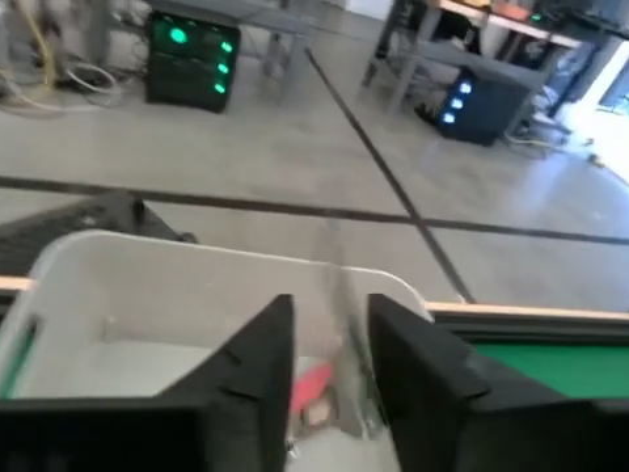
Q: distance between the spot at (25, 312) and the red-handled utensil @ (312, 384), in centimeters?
16.1

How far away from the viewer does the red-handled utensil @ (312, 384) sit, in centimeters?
26.0

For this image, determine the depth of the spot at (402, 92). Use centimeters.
326.1

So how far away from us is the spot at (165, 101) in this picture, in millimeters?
2419

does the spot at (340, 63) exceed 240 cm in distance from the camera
Yes.

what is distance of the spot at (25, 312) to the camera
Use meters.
0.168

